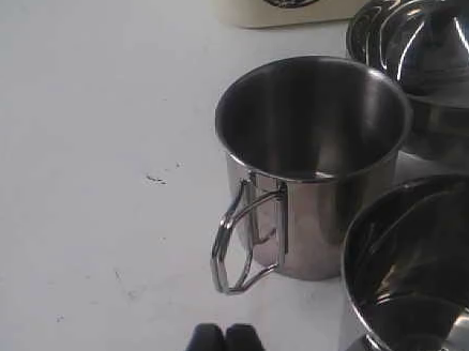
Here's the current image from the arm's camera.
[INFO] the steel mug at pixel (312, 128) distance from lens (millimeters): 281
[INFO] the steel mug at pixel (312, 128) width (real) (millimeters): 66
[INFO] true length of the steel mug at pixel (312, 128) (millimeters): 105
